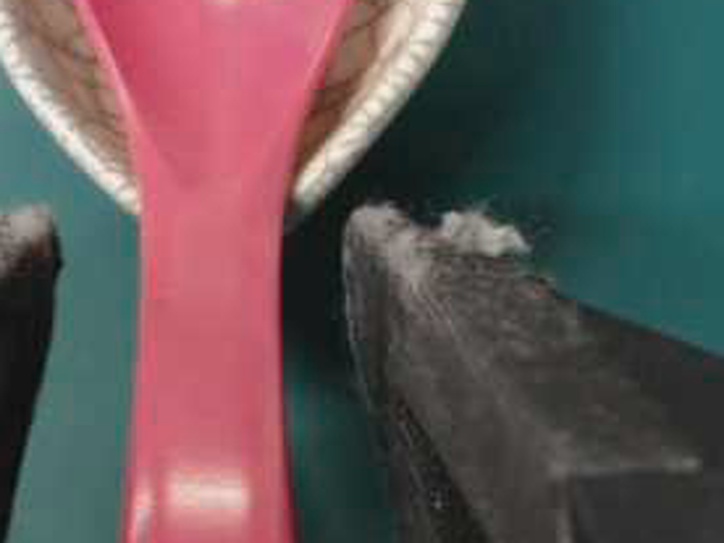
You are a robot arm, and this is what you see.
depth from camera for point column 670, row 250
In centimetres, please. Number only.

20.2

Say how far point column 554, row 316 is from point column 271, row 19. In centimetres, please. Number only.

8.5

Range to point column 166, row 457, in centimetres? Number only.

15.1

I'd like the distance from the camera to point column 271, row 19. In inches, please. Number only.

7.7

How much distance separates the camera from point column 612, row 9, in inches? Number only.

8.7

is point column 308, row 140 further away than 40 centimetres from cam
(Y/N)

N

